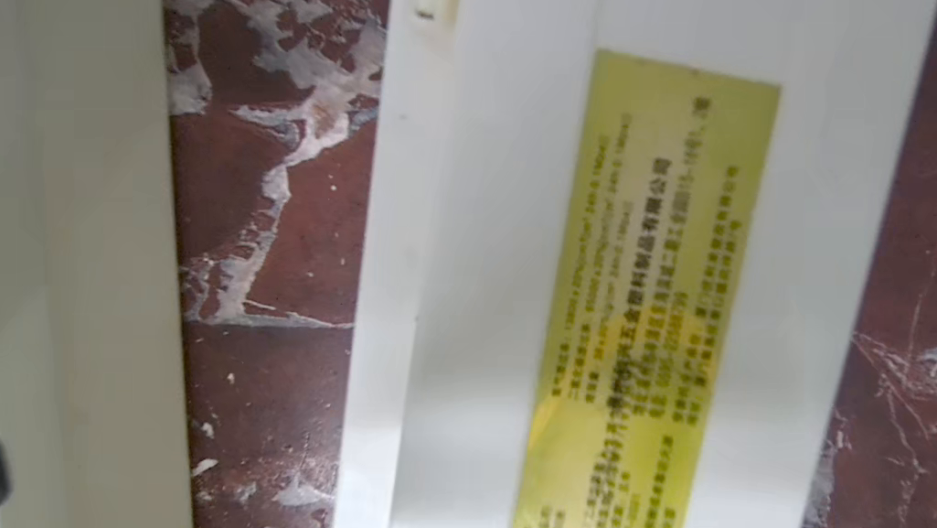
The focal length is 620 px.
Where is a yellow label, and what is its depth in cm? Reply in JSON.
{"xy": [677, 127], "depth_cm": 10.1}
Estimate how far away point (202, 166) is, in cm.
20.8
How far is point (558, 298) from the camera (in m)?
0.106
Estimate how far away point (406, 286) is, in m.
0.117
